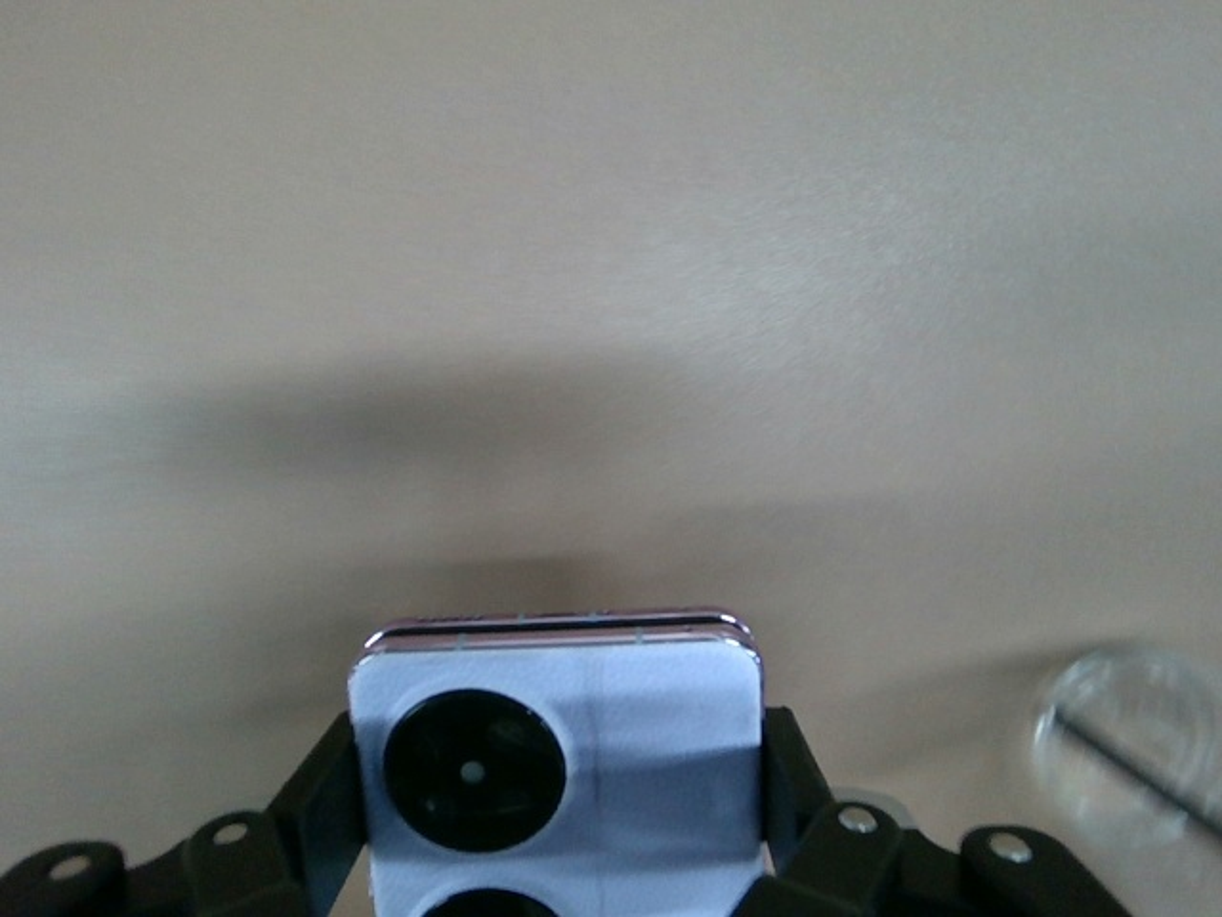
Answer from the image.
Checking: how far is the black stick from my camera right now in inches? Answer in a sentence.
The distance between the camera and the black stick comes out to 9.0 inches.

